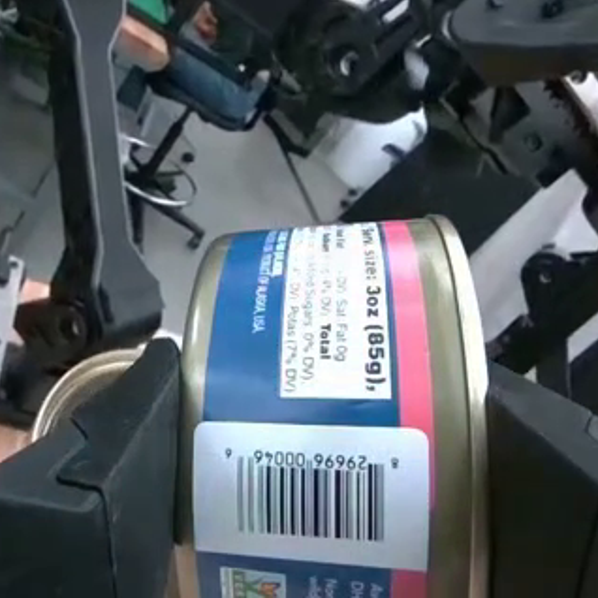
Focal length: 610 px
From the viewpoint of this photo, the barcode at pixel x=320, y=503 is 3.2 inches away.
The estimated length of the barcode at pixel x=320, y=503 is 0.8 inches.
